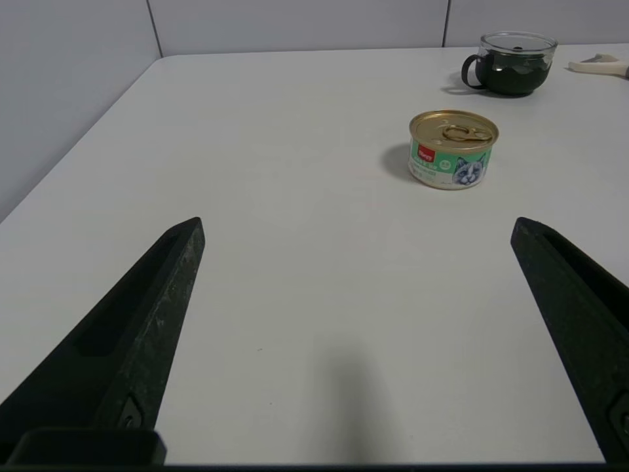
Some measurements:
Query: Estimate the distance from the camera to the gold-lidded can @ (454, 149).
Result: Approx. 30.2 centimeters
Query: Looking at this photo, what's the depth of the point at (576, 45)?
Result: Approx. 59.4 centimeters
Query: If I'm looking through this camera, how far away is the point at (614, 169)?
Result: Approx. 34.0 centimeters
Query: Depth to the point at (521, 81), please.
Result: Approx. 43.0 centimeters
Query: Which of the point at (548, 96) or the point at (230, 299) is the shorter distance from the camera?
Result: The point at (230, 299)
